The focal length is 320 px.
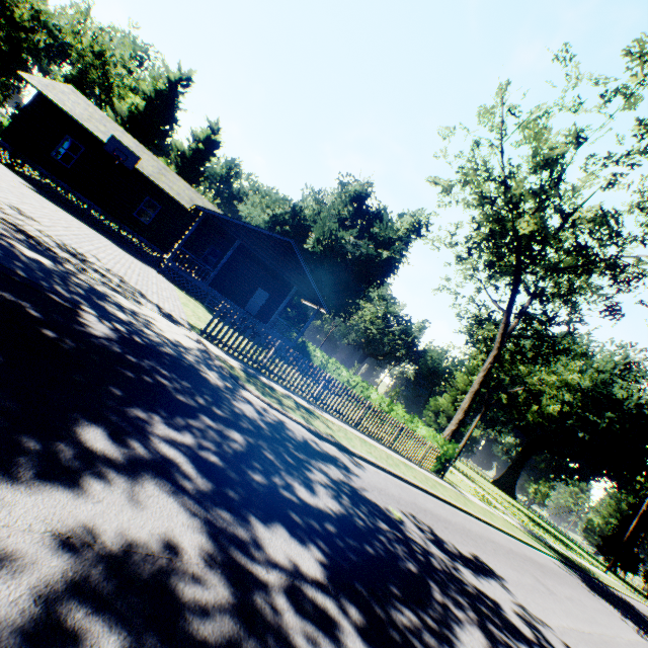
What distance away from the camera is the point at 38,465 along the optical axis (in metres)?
2.26

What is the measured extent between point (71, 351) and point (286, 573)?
3505mm

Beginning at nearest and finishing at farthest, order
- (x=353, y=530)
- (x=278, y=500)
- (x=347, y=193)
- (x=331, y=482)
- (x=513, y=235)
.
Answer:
(x=278, y=500) < (x=353, y=530) < (x=331, y=482) < (x=513, y=235) < (x=347, y=193)

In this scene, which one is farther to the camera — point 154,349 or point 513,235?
point 513,235

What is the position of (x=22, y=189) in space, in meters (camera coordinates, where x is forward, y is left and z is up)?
(14.11, 13.12, 5.84)

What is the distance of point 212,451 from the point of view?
4.02 metres

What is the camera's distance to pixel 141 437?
3312mm

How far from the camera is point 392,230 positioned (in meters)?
38.3

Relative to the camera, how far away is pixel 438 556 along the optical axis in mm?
5945

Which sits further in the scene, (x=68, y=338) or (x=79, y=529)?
(x=68, y=338)

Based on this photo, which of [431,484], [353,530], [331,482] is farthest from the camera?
[431,484]

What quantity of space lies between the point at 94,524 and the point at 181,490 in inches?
35.7

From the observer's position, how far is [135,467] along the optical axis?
2.87 metres

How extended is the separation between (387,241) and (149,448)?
39397mm

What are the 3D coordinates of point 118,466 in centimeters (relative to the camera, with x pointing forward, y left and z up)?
(275, 174, -121)

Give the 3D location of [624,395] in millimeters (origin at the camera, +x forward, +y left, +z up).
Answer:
(51688, -47892, -11387)

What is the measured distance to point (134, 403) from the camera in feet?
12.6

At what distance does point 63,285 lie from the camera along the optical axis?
19.5 feet

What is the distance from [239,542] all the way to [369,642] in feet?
4.57

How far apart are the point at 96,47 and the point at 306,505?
8270 centimetres

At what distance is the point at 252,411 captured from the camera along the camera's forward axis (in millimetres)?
6531

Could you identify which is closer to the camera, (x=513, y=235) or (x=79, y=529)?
(x=79, y=529)

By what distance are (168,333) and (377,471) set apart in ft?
21.8
